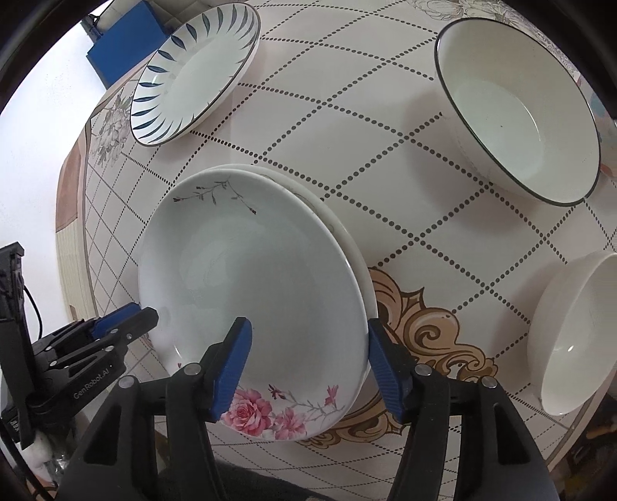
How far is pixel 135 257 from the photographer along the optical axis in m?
0.236

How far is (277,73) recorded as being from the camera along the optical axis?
0.146 metres

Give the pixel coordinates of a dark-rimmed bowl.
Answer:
[517, 108]

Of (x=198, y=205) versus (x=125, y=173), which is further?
(x=125, y=173)

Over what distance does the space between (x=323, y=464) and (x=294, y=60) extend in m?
0.388

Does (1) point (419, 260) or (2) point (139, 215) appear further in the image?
(2) point (139, 215)

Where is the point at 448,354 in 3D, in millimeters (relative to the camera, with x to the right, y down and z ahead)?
(100, 65, 137)

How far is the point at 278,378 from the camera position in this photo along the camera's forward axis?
15.8cm

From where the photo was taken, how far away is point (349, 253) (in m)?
0.113

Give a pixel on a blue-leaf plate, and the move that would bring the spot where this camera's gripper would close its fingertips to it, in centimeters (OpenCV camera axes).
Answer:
(192,73), offset (-12.3, -23.8, 4.3)

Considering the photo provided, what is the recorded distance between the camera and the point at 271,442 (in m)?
0.208

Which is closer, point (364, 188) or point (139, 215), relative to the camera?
point (364, 188)

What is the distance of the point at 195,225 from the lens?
15.6 cm

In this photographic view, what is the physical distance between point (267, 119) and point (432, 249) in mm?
148

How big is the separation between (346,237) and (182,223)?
117 millimetres

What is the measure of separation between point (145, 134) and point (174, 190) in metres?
0.115

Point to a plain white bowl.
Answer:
[579,335]

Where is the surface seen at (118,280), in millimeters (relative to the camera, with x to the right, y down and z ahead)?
(-267, 27, 262)

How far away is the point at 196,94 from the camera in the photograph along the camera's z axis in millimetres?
173

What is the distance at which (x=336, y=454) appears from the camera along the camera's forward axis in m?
0.183
